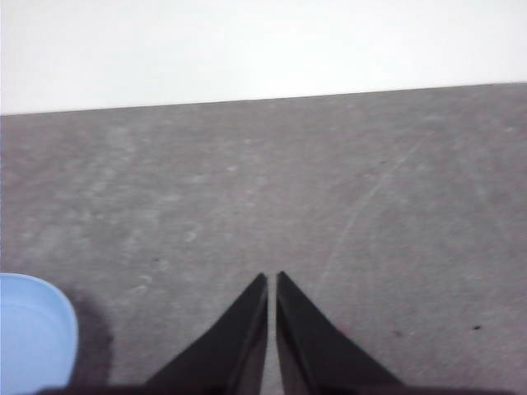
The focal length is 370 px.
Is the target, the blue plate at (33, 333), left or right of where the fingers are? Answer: left
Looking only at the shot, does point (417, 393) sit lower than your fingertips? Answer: yes
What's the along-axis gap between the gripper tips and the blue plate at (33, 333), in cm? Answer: approximately 10.4 centimetres
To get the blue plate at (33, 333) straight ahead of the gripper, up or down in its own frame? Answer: down
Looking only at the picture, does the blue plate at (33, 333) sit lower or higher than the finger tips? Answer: lower
